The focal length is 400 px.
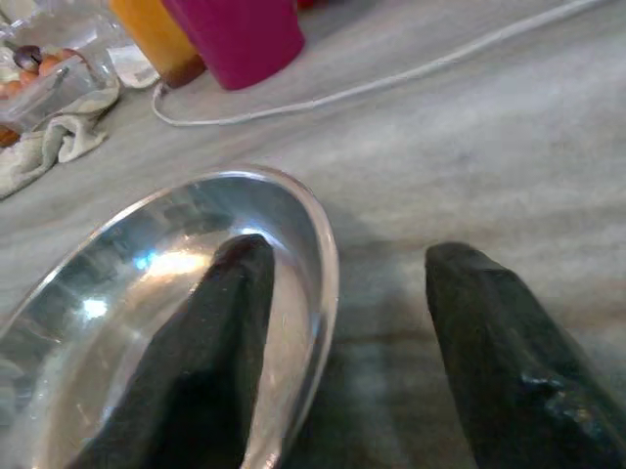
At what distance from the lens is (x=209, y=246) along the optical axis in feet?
0.616

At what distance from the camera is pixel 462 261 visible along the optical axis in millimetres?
93

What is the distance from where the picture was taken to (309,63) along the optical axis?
0.263m

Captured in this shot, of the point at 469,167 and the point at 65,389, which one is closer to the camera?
the point at 469,167

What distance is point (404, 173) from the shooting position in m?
0.152

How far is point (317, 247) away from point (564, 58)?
0.124m

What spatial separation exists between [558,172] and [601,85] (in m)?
0.042

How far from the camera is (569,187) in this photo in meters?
0.117

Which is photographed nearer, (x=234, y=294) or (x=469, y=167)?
(x=234, y=294)

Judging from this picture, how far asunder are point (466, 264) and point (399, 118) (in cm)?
10.4

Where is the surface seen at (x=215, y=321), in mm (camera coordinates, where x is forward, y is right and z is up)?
(64, -16, -15)

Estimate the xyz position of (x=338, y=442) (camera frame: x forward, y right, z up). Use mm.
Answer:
(99, 6, -52)

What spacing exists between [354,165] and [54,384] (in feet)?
0.514

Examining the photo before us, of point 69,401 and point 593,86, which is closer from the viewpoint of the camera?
point 593,86

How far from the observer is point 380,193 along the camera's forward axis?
15.1cm

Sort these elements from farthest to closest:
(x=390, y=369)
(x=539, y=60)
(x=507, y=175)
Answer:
(x=539, y=60)
(x=507, y=175)
(x=390, y=369)

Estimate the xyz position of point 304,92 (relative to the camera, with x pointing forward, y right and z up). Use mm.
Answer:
(239, -6, 83)

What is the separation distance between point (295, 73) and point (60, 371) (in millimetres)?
212

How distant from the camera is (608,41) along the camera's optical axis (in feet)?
0.489

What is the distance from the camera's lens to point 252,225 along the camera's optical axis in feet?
0.580

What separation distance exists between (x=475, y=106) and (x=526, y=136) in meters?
0.029

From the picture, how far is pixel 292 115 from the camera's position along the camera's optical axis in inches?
8.92

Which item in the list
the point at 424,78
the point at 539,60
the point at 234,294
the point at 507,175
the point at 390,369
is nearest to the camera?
the point at 234,294
